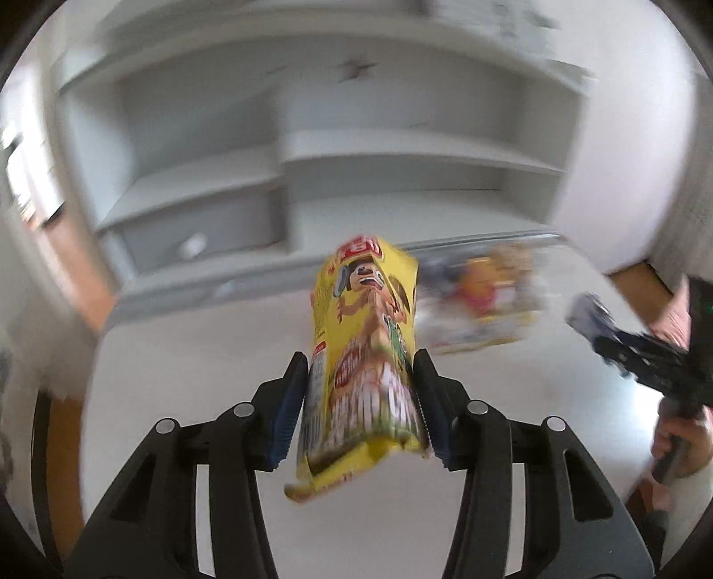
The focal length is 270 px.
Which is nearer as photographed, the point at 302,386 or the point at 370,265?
the point at 302,386

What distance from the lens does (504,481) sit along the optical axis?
4.5 centimetres

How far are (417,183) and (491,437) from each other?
1.611 feet

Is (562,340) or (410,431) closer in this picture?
(410,431)

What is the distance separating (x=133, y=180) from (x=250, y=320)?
1.054 ft

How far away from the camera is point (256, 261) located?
326mm

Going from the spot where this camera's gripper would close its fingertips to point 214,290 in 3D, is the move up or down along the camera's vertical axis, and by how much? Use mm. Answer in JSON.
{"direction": "up", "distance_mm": 32}

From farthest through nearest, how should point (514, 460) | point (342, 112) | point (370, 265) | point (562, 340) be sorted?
point (342, 112) > point (562, 340) > point (370, 265) > point (514, 460)

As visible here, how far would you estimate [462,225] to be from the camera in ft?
1.36

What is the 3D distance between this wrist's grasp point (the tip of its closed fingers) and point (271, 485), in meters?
0.13

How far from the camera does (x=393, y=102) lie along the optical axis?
14.29 inches

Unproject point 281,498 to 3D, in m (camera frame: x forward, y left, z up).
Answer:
(0.148, 0.054, -0.150)

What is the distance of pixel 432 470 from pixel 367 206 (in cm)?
38.2

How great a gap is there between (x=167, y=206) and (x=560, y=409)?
0.46 metres

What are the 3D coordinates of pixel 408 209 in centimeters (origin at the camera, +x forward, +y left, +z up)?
(43.5, -8.4, 13.0)

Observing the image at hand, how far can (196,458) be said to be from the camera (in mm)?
60

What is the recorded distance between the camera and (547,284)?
32.3cm

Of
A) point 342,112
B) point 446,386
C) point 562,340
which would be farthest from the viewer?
point 342,112

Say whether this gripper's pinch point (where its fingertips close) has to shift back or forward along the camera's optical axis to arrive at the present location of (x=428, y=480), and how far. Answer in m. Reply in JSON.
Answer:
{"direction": "forward", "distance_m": 0.032}

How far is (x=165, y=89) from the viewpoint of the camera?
238 mm

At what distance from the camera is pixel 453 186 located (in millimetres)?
507

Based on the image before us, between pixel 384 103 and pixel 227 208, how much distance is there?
0.29m

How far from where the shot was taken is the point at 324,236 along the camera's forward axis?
369mm

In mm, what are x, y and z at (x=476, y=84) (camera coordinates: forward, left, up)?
(362, -217, 371)

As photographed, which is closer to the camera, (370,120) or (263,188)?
(263,188)

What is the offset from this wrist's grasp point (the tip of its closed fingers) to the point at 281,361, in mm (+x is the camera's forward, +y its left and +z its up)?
(101, 67, -30)

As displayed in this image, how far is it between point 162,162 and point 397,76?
1.274 ft
